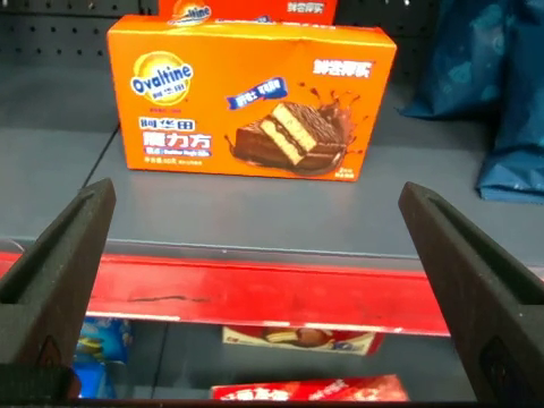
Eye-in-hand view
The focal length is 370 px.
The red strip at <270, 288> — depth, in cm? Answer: 22.1 centimetres
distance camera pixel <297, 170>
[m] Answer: 0.269 metres
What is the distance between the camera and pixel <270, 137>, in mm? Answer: 251 millimetres
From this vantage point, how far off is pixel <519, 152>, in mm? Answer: 291 millimetres
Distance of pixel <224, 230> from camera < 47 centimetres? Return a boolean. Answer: true
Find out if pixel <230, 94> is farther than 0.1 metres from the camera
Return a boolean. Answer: true
